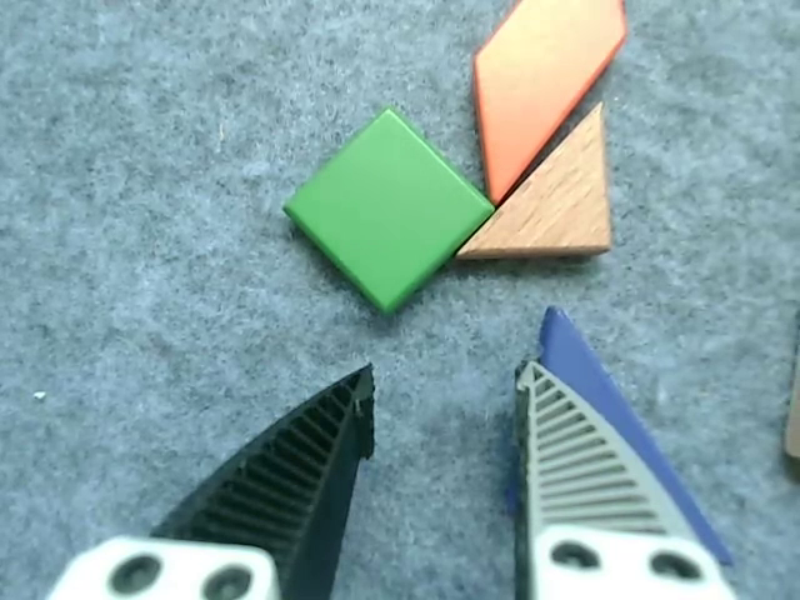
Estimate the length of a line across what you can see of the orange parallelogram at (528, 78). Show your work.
Actual size ≈ 2.5 cm
Edge pixels: (485, 45), (569, 110)
Size in the image = √((569 - 485)² + (110 - 45)²) = 106 px
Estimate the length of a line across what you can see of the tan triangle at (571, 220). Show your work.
Actual size ≈ 2.4 cm
Edge pixels: (527, 179), (604, 251)
Size in the image = √((604 - 527)² + (251 - 179)²) = 105 px
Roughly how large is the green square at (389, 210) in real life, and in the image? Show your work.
Actual size ≈ 3.5 cm
Edge pixels: (335, 156), (442, 263)
Size in the image = √((442 - 335)² + (263 - 156)²) = 151 px
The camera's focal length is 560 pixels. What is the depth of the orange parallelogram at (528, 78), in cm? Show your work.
Depth = focal length × actual size / size in the image = 560 × 2.5 / 106 = 13.2 cm
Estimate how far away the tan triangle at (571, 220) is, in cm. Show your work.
Depth = focal length × actual size / size in the image = 560 × 2.4 / 105 = 12.8 cm
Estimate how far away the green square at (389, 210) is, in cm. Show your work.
Depth = focal length × actual size / size in the image = 560 × 3.5 / 151 = 13.0 cm
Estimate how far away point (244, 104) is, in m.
0.141
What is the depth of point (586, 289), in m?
0.134
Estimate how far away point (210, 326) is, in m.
0.136
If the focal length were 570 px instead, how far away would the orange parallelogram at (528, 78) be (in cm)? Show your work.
Depth = focal length × actual size / size in the image = 570 × 2.5 / 106 = 13.4 cm
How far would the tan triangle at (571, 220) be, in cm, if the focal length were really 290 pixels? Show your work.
Depth = focal length × actual size / size in the image = 290 × 2.4 / 105 = 6.6 cm
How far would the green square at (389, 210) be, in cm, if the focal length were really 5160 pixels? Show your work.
Depth = focal length × actual size / size in the image = 5160 × 3.5 / 151 = 119.6 cm
